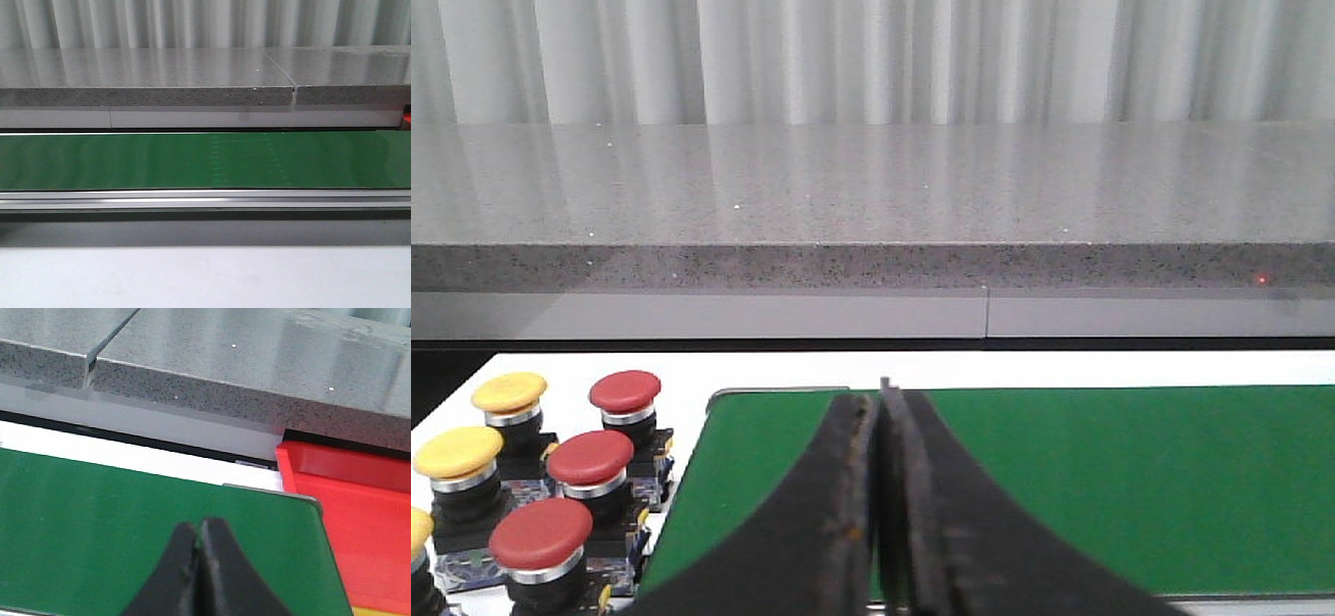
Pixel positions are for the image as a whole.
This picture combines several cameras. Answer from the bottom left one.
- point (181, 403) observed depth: 53.1 cm
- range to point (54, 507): 32.3 cm
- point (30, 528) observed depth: 30.2 cm
